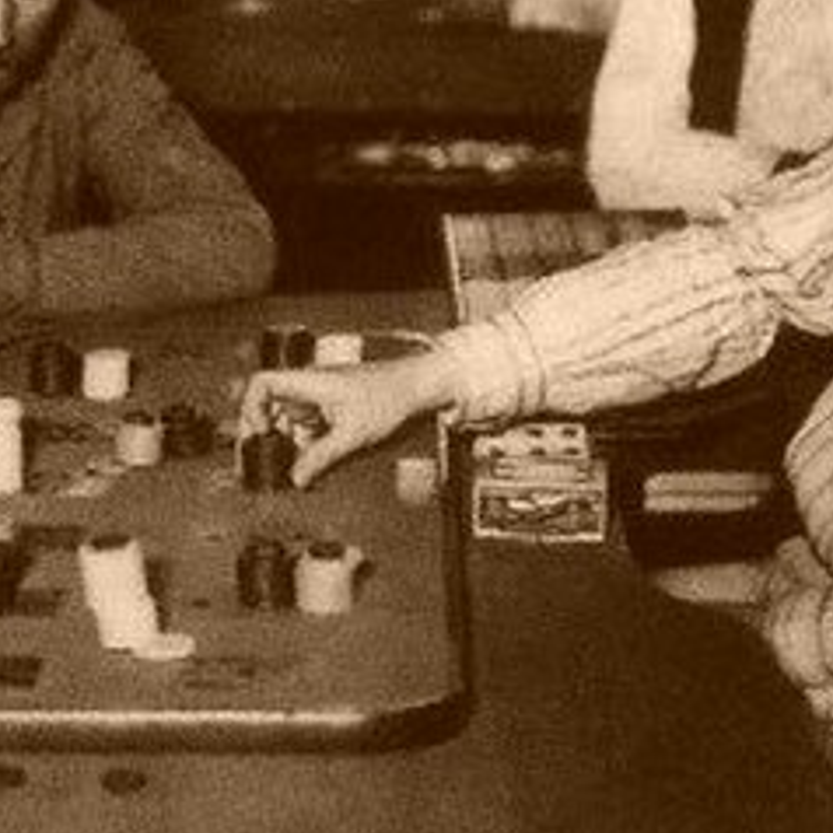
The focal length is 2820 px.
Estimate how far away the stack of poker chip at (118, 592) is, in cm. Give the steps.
Edge pixels: (104, 534), (130, 649)
Physical size ≈ 8.6 cm
Size in the image = √((130 - 104)² + (649 - 534)²) = 118 px
Distance from the camera = focal length × physical size / size in the image = 2820 × 8.6 / 118 = 205.5 cm
